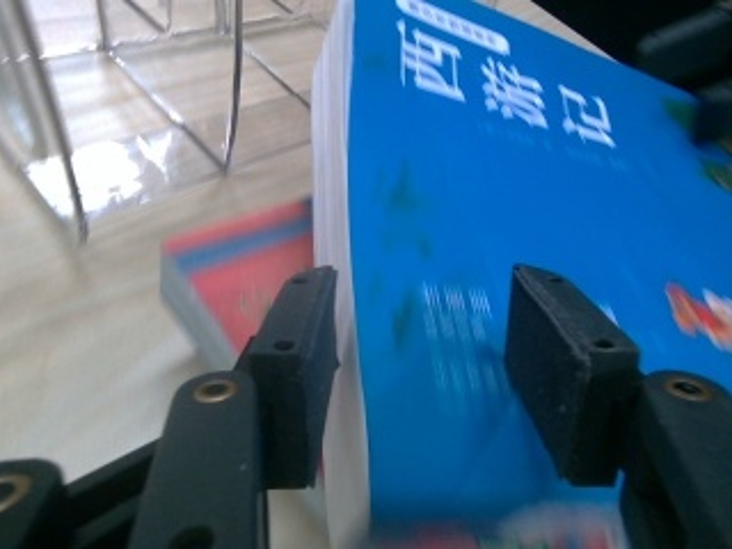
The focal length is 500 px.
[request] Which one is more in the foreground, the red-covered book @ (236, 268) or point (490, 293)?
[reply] Point (490, 293)
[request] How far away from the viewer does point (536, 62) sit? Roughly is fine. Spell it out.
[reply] Eighteen centimetres
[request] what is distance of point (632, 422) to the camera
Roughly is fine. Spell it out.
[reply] Seven centimetres
